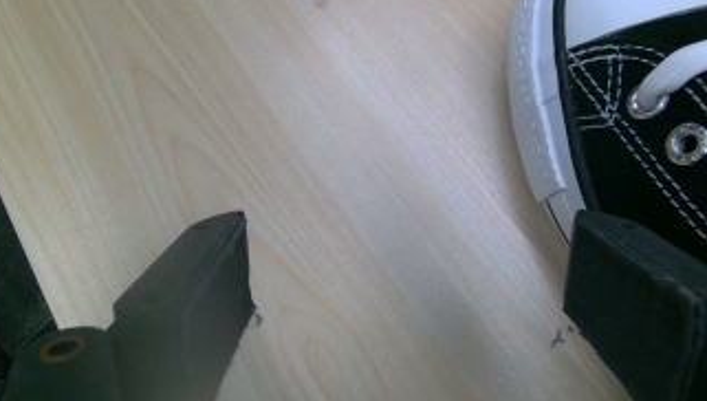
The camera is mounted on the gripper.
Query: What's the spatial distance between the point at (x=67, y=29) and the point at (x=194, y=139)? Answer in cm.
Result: The direct distance between the point at (x=67, y=29) and the point at (x=194, y=139) works out to 8.5 cm.
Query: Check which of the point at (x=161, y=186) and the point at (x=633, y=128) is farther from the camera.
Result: Of the point at (x=161, y=186) and the point at (x=633, y=128), the one sitting further away is the point at (x=161, y=186).
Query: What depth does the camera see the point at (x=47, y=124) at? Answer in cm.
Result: Along the camera's viewing axis, the point at (x=47, y=124) is 19.9 cm out.
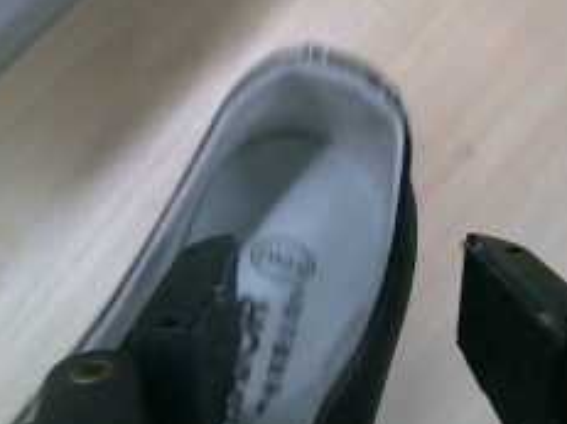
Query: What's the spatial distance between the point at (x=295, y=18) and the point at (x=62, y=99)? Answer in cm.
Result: The direct distance between the point at (x=295, y=18) and the point at (x=62, y=99) works out to 8.0 cm.
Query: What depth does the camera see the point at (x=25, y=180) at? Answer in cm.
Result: Along the camera's viewing axis, the point at (x=25, y=180) is 17.0 cm out.
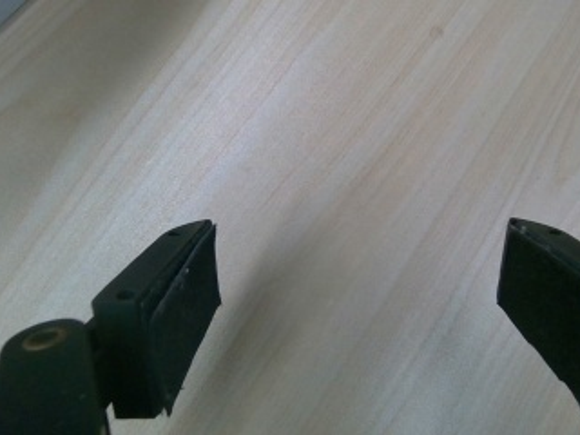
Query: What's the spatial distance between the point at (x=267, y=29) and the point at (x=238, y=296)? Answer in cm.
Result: The direct distance between the point at (x=267, y=29) and the point at (x=238, y=296) works out to 10.5 cm.
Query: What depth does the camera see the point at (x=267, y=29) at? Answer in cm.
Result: Along the camera's viewing axis, the point at (x=267, y=29) is 15.8 cm out.
